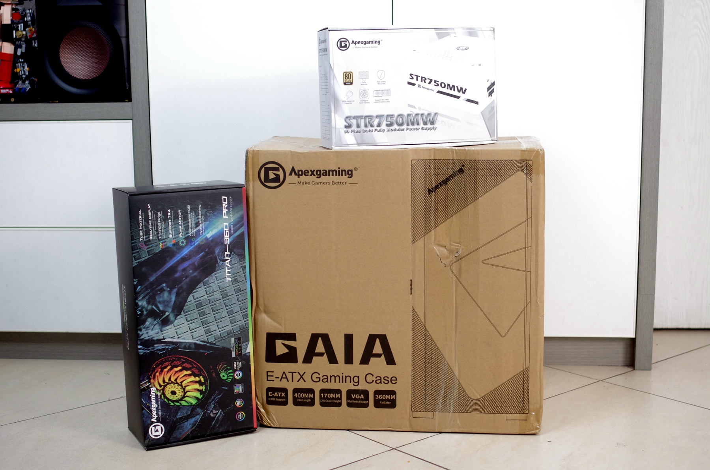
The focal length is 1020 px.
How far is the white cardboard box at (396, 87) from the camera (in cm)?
192.1
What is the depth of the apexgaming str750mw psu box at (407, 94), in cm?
192.1
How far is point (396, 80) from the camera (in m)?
1.875
